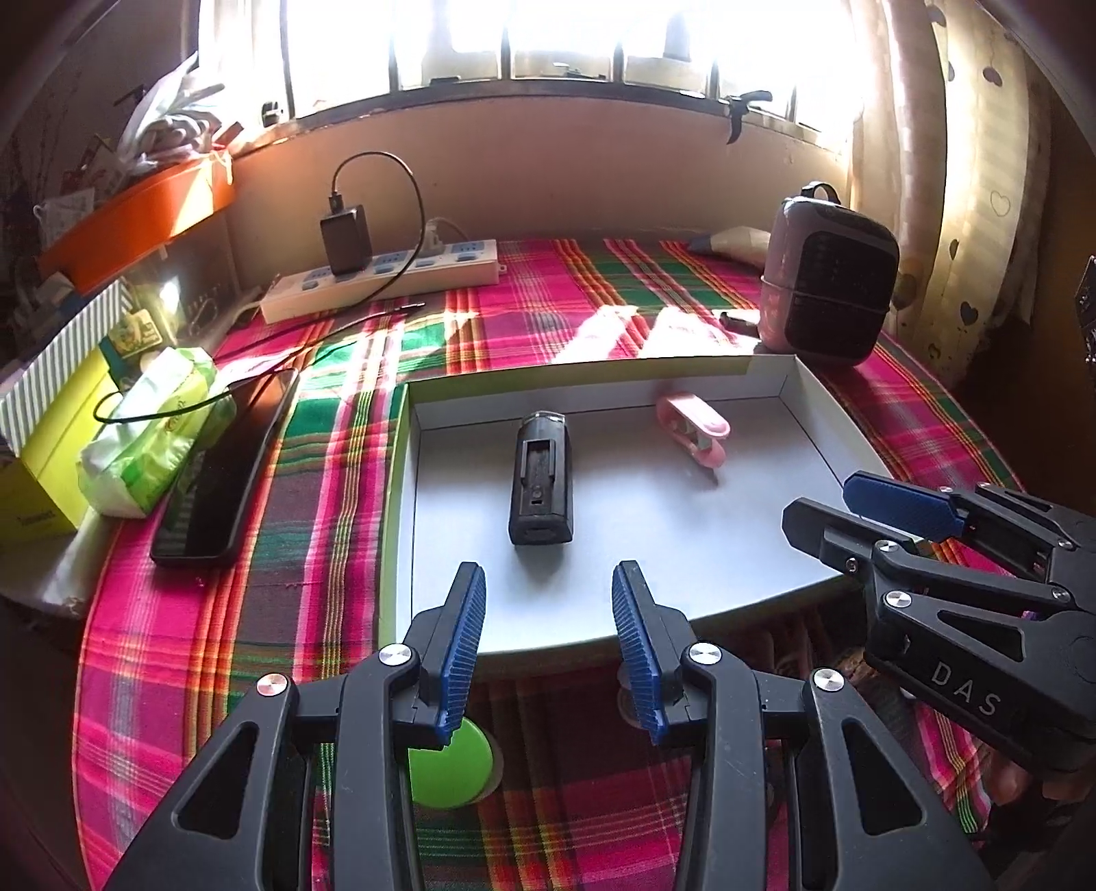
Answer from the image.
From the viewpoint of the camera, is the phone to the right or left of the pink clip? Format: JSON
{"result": "left"}
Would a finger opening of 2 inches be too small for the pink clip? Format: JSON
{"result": false}
